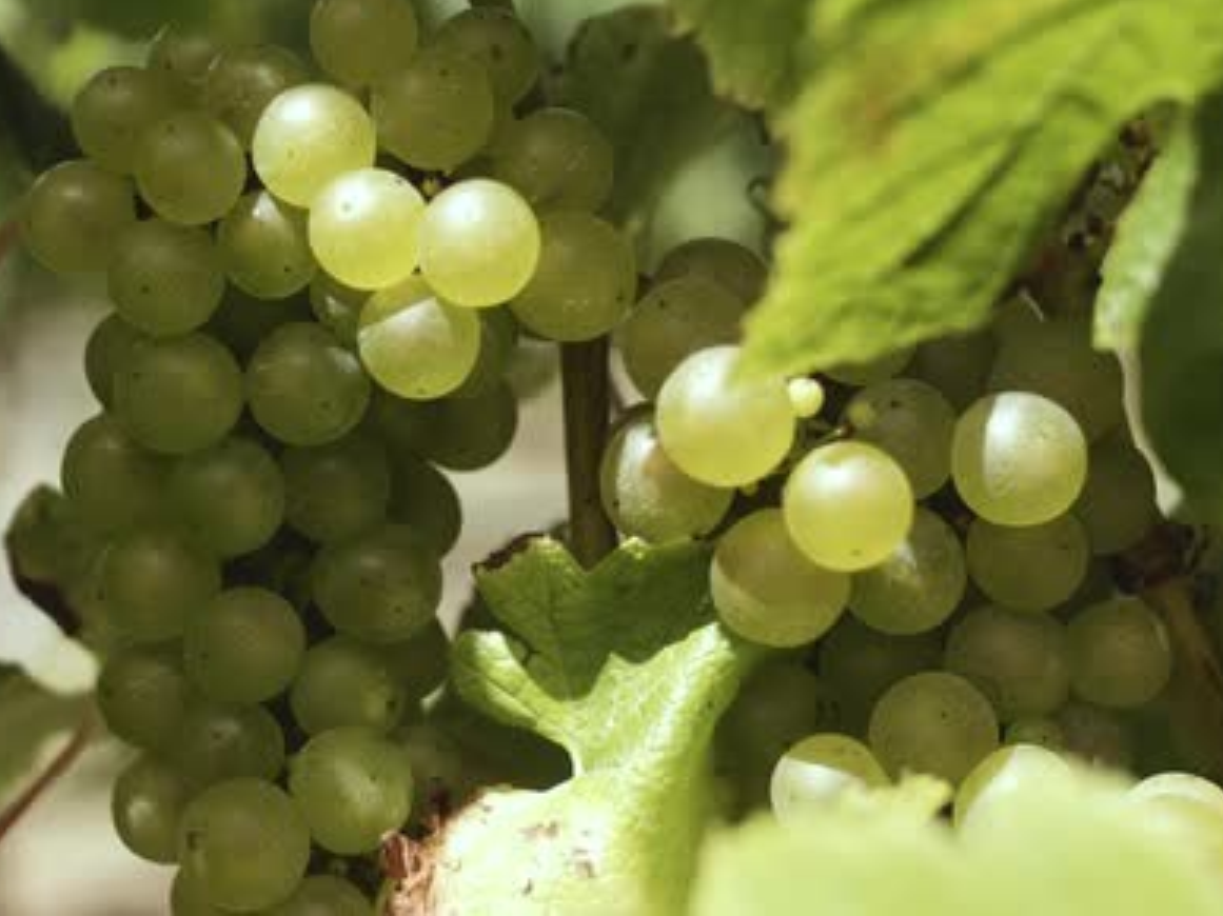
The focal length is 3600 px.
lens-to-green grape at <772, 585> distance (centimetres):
35.5
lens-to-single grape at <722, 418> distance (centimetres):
34.9
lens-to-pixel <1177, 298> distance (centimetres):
32.8
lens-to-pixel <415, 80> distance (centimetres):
37.2
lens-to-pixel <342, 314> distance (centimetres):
38.2
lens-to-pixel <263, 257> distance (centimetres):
37.9
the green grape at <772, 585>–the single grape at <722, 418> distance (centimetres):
1.9
